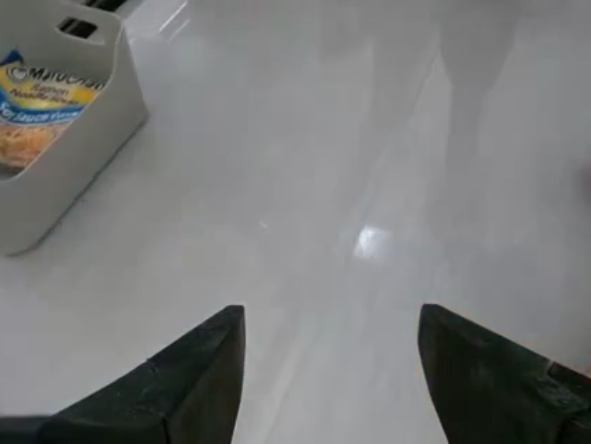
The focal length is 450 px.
**If I'm looking through this camera, how far away is the light grey bin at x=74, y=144? Answer in cm.**
~32.8 centimeters.

**how much to move the arm left or right and up or down so it lines up with the light grey bin
Answer in cm.**
17.4 centimeters left; 1.9 centimeters up.

